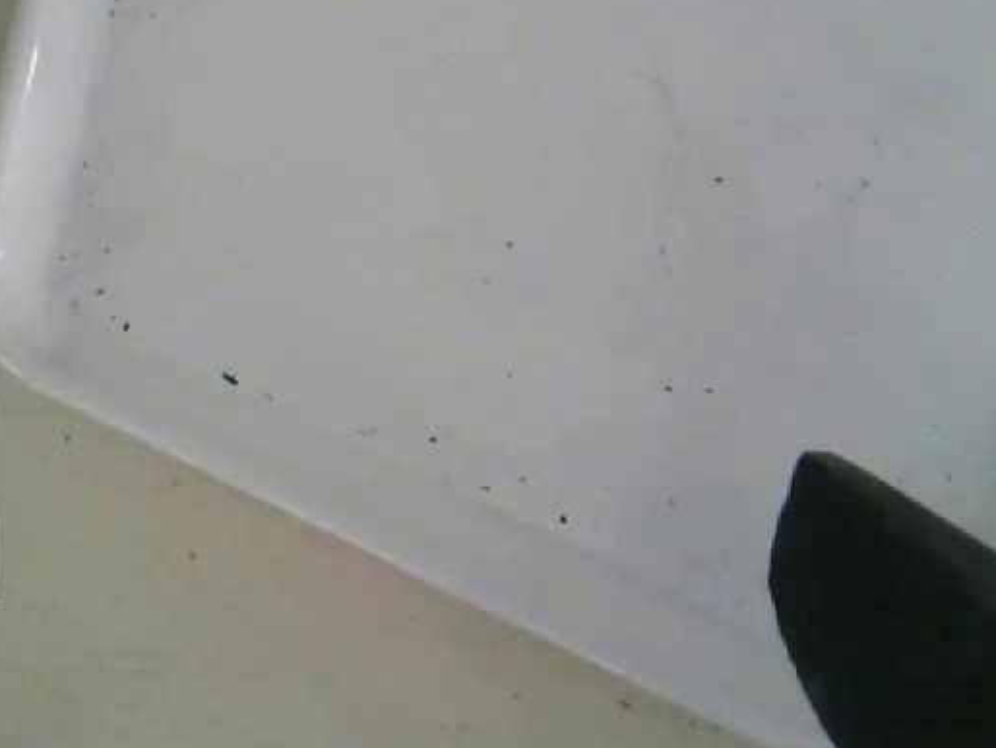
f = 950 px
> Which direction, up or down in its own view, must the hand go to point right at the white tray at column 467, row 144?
Up, as the camera sees it.
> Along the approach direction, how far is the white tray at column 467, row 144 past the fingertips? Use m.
Something like 0.103 m.
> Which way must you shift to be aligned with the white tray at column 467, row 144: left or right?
Hmm, right.
